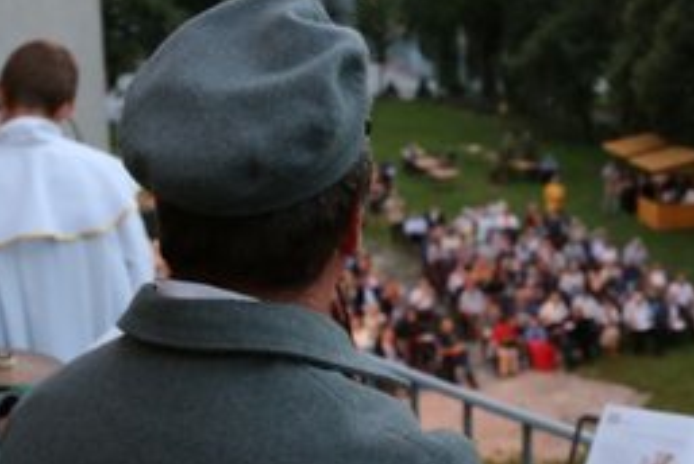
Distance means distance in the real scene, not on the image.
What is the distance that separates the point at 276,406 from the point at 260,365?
2.1 inches

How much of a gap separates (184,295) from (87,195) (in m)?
2.56

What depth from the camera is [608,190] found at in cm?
3232

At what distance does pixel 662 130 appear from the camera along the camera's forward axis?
1321 inches

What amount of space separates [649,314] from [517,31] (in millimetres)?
30223

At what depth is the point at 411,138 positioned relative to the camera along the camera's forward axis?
4585 cm

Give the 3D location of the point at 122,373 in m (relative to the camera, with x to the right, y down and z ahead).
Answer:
(-0.24, 0.15, 1.34)

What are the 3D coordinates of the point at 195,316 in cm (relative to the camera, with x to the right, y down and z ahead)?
(-16, 9, 129)

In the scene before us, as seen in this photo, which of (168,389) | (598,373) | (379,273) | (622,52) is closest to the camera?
(168,389)

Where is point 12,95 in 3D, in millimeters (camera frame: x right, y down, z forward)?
(-1035, -428, 3843)

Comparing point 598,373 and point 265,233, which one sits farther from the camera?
point 598,373

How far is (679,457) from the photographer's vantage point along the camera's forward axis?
2361 mm

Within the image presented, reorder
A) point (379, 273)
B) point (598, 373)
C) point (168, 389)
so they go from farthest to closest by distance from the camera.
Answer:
point (379, 273) → point (598, 373) → point (168, 389)

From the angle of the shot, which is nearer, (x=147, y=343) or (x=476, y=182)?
(x=147, y=343)

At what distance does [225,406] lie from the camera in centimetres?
125

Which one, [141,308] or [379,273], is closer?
[141,308]

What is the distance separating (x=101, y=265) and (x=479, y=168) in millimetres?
35889

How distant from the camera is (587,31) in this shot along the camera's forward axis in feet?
137

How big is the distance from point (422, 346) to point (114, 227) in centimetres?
1416

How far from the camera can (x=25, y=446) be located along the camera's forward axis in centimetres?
139

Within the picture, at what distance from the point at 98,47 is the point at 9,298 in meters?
7.04

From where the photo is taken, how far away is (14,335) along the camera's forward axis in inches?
148

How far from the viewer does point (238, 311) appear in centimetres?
127
